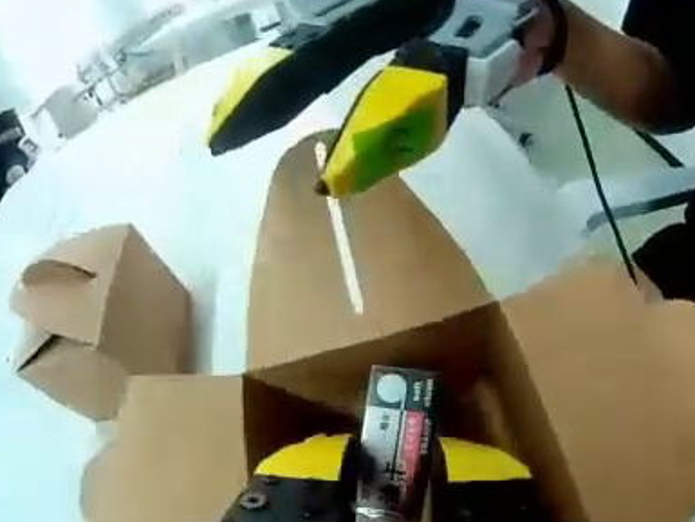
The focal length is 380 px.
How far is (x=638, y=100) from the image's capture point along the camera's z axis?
215mm

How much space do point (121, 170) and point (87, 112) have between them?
4086 millimetres

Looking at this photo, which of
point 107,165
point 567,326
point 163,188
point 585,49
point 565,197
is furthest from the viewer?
point 107,165

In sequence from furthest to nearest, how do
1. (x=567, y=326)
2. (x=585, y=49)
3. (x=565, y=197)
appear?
(x=565, y=197)
(x=585, y=49)
(x=567, y=326)

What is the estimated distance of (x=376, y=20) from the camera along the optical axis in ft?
0.474

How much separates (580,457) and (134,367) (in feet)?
0.700

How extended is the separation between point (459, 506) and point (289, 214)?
0.121 meters

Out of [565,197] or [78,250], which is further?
[565,197]

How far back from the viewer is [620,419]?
0.081 meters

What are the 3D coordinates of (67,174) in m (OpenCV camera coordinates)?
(-0.568, -0.173, 0.600)

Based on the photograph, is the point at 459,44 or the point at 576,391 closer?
the point at 576,391

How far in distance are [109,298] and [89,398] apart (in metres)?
0.083

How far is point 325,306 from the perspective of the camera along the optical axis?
0.136m

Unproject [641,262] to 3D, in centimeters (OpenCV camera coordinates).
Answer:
(32.1, 0.1, 32.7)

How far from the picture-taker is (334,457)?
0.095 metres

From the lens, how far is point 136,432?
11.2 centimetres

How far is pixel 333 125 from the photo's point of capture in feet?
1.275

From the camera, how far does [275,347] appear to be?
13.2 cm

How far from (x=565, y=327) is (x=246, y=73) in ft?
0.460

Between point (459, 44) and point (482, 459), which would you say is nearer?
point (482, 459)

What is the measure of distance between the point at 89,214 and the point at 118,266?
336 mm

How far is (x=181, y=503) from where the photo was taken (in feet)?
0.317

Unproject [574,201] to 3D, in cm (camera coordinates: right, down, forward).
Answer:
(23.8, -6.4, 34.6)
